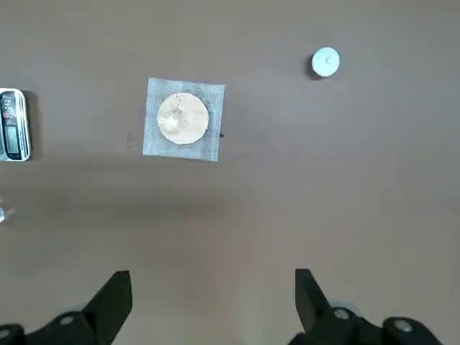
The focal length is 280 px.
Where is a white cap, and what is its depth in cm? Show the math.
Location: (326, 59)
Edges: (325, 47), (325, 76)
Apparent span = 76 − 47 = 29 px
Physical span ≈ 5.2 cm
Depth = focal length × physical span / apparent span = 280 × 5.2 / 29 = 50.2 cm
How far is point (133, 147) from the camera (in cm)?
59.5
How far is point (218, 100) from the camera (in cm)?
45.3
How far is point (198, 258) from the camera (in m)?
0.632
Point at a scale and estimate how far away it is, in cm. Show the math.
Location: (15, 147)
Edges: (15, 89), (15, 160)
Apparent span = 160 − 89 = 71 px
Physical span ≈ 14.6 cm
Depth = focal length × physical span / apparent span = 280 × 14.6 / 71 = 57.6 cm
